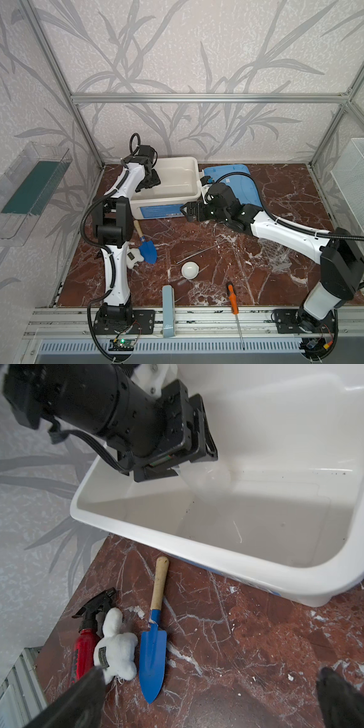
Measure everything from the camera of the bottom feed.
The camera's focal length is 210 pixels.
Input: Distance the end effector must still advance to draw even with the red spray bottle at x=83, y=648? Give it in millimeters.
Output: 196 mm
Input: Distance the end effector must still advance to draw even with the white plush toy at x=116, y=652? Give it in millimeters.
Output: 169 mm
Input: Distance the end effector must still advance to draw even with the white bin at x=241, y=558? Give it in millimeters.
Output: 51 mm
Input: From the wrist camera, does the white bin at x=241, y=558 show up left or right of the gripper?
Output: right
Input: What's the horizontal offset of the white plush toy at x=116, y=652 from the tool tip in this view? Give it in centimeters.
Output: left: 13.7 cm
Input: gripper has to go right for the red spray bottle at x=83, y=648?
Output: no
